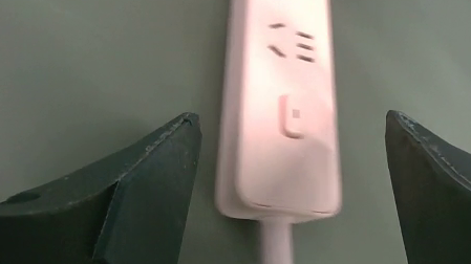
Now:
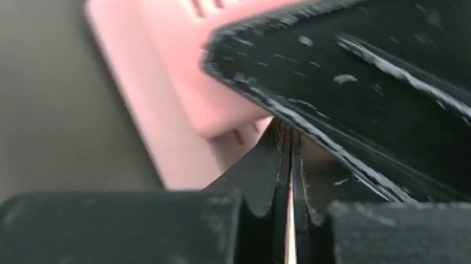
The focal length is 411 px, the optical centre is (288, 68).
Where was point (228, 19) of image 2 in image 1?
moved
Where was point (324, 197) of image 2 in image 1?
on the gripper
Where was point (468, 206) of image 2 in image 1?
on the gripper
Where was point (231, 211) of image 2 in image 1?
on the gripper
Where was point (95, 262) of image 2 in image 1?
on the gripper
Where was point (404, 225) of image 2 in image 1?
on the gripper
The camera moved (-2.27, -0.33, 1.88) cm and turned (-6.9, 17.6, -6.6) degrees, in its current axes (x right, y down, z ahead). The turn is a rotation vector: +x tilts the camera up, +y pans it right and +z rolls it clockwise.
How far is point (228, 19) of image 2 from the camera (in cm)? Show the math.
In image 1: it moved, so can't triangulate
Depth: about 10.4 cm
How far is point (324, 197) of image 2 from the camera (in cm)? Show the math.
In image 1: it moves with the camera, so can't triangulate
Depth: about 7.5 cm
